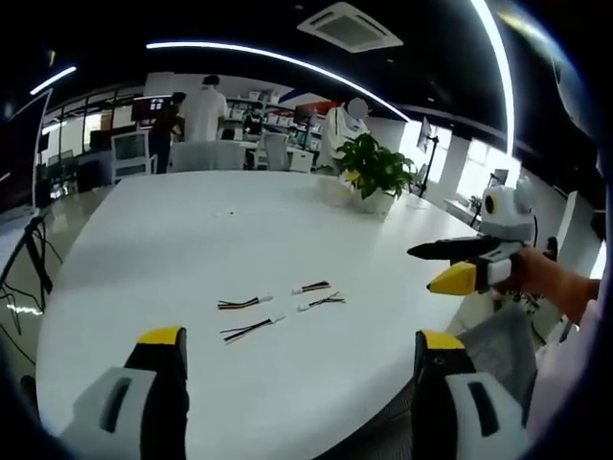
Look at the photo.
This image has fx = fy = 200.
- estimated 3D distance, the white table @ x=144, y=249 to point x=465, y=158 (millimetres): 6243
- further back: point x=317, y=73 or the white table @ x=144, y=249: point x=317, y=73
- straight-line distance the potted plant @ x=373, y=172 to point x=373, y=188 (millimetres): 67
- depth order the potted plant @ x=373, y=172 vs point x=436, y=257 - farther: potted plant @ x=373, y=172
